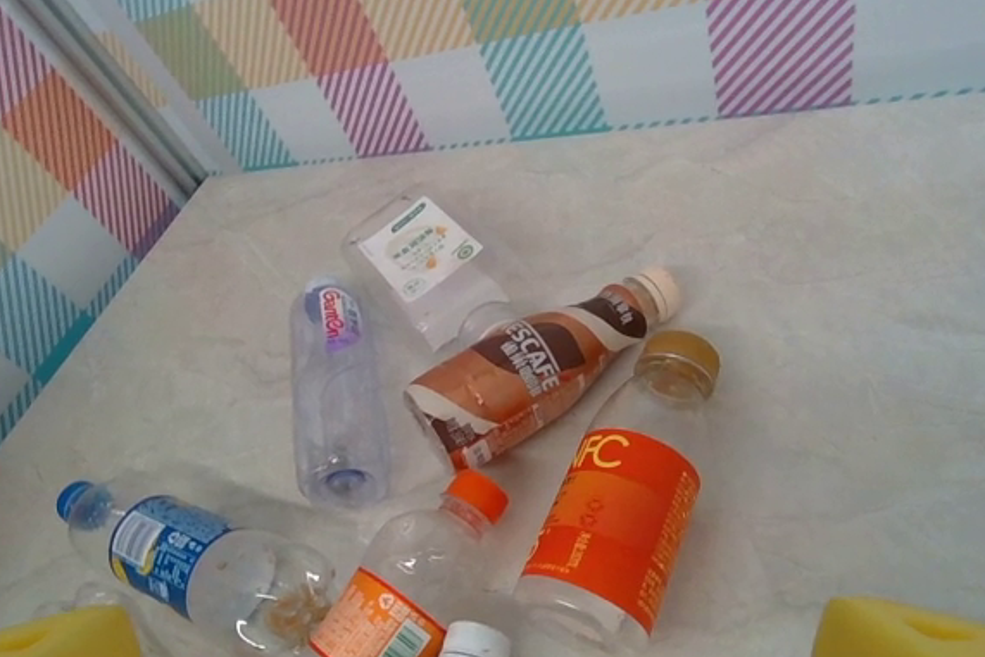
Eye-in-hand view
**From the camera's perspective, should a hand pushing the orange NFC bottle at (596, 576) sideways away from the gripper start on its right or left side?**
Left.

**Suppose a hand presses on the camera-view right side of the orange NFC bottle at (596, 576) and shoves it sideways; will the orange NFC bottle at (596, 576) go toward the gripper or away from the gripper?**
Toward the gripper.

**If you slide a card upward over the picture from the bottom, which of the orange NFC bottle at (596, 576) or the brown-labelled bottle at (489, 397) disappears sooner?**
The orange NFC bottle.

